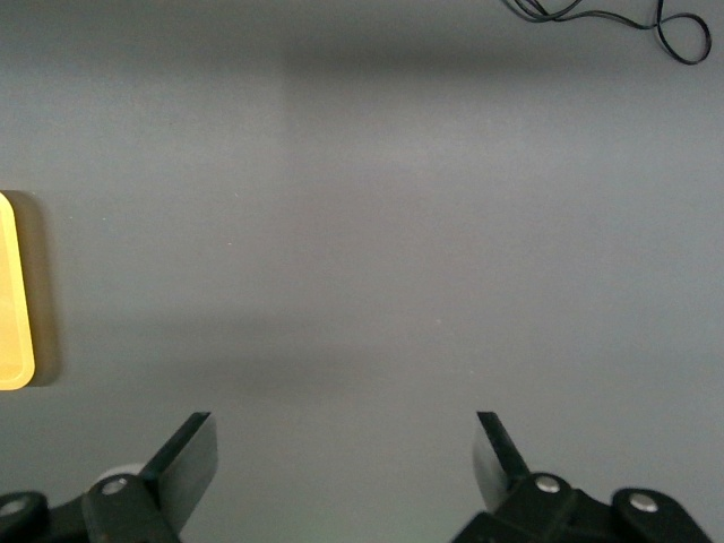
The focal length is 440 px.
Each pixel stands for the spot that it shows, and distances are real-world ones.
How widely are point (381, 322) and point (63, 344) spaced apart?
430mm

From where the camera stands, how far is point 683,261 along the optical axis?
1.884ft

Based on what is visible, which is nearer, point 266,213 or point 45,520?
point 45,520

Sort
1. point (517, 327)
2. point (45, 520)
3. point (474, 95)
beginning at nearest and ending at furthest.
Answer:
point (45, 520), point (474, 95), point (517, 327)

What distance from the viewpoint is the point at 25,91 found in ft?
1.740

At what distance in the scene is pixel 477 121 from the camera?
0.542 meters

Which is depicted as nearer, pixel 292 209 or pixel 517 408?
pixel 292 209

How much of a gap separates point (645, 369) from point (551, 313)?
6.26 inches

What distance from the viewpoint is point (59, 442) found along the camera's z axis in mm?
611

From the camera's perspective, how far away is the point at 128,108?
21.05 inches

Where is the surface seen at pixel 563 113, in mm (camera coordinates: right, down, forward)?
(247, -199, 541)

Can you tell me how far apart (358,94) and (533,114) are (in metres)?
0.219

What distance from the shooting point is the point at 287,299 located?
22.76 inches

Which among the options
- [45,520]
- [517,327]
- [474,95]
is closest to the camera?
[45,520]

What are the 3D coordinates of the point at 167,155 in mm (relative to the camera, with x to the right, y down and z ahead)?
(-246, -147, 545)

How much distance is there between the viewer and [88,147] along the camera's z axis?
54.2 centimetres

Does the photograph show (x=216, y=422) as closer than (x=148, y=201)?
No

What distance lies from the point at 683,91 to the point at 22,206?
84.5cm

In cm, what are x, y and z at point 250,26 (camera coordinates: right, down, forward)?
(-13.7, -29.6, 52.0)

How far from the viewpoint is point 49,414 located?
60.3 centimetres

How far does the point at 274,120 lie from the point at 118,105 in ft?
0.633

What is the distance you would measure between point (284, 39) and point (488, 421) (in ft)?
1.719

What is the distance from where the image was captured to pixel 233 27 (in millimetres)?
520
